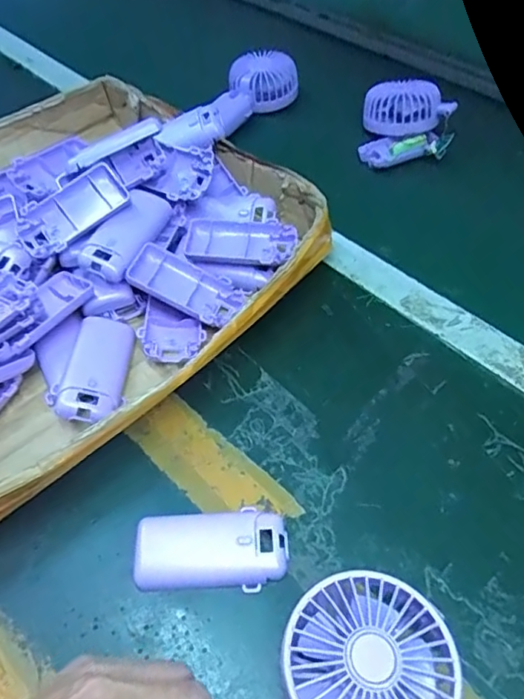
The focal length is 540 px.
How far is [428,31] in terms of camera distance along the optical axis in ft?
3.740

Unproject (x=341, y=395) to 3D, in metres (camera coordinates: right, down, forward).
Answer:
(0.062, 0.036, 0.423)

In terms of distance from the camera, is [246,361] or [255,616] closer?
[255,616]

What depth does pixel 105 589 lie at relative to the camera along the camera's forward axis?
1.075 feet

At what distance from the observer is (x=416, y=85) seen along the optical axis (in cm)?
63.1

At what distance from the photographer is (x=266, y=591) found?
0.329m

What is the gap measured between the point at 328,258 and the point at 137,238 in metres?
0.174

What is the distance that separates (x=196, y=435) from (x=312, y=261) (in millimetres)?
189

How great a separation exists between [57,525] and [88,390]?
0.091 metres

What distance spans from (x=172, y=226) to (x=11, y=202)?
14.7cm

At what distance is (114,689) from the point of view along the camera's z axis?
221 mm

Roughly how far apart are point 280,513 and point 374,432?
9.5 centimetres

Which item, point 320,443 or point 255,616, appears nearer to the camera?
point 255,616

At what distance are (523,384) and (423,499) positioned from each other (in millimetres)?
133

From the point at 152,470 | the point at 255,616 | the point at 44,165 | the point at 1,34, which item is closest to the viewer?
the point at 255,616

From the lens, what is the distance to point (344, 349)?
0.451 m

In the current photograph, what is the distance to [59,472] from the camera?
0.353m

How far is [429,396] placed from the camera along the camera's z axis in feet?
1.382

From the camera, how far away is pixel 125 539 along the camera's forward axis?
0.347 metres

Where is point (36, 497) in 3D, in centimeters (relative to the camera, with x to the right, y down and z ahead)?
(-15.2, 10.0, 36.6)

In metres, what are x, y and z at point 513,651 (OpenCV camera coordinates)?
(0.144, 0.173, 0.310)

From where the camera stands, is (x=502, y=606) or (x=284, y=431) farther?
(x=284, y=431)

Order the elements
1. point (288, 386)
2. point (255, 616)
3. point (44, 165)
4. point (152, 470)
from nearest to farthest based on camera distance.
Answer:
1. point (255, 616)
2. point (152, 470)
3. point (288, 386)
4. point (44, 165)
